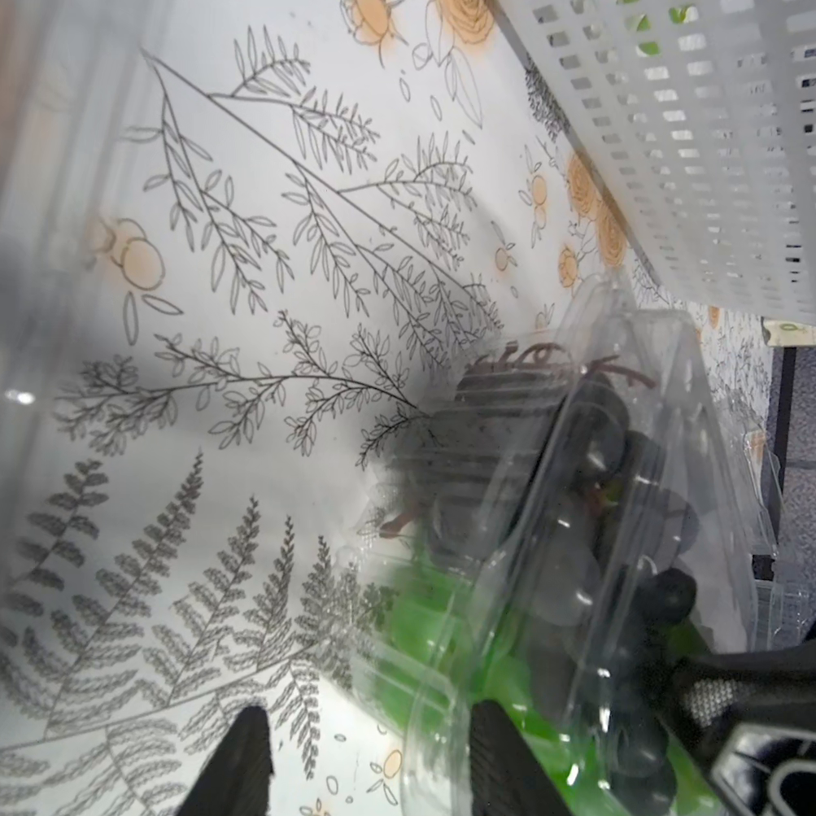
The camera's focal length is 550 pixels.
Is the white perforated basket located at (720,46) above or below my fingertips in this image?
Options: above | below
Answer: above
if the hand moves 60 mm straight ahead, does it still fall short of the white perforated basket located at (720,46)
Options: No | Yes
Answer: Yes
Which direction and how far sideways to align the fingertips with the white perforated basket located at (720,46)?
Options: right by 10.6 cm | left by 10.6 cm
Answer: right by 10.6 cm
